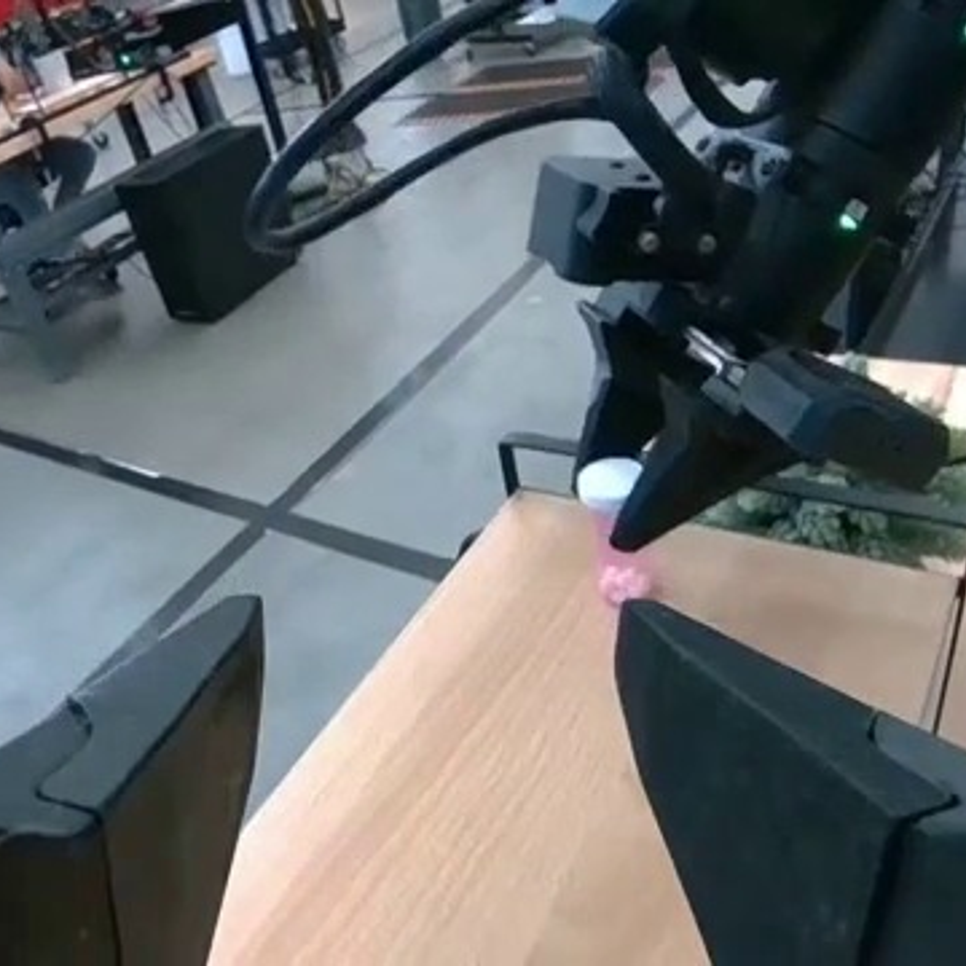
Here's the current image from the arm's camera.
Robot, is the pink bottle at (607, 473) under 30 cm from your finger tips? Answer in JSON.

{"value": true}

